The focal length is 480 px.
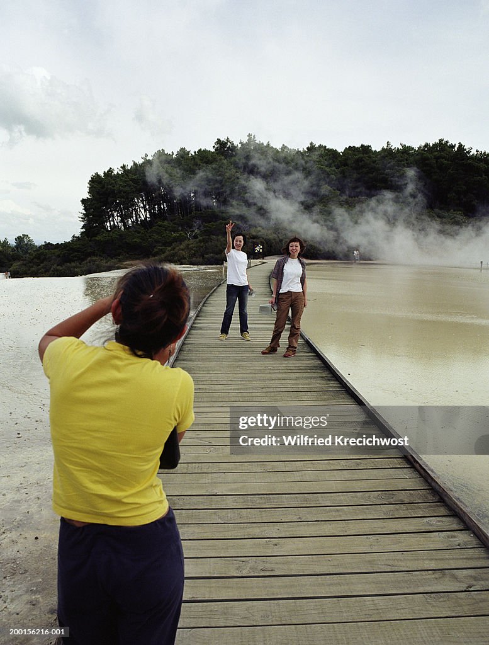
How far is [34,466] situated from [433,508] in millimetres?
3131

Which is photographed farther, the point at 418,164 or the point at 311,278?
the point at 418,164

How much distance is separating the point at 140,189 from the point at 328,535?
4904 cm

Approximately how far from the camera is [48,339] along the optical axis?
1.24m

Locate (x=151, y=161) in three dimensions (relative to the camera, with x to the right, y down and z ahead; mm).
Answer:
(-9637, -16637, 49406)

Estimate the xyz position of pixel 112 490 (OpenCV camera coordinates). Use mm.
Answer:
(-302, 385, 1091)

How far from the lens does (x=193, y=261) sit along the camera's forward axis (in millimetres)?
31203

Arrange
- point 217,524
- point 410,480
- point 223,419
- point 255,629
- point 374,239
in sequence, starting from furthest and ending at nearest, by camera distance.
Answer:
point 374,239 > point 223,419 > point 410,480 > point 217,524 > point 255,629

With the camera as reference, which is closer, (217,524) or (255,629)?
(255,629)

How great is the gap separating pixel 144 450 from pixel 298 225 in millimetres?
37268

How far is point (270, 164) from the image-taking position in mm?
45406

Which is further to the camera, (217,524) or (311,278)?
(311,278)

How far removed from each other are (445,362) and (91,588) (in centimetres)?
658

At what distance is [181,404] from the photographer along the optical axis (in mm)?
1130

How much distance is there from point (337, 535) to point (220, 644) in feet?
2.78

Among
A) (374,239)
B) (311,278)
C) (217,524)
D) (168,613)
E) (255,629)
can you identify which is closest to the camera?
(168,613)

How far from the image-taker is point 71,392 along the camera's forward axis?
108 cm

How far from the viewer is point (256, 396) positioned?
4477mm

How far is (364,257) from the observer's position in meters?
34.3

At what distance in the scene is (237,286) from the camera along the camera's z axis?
6.12 meters

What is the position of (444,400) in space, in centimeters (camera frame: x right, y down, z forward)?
(219, 86, 523)

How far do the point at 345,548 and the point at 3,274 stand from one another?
121 ft

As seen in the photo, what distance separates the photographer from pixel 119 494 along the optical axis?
42.9 inches
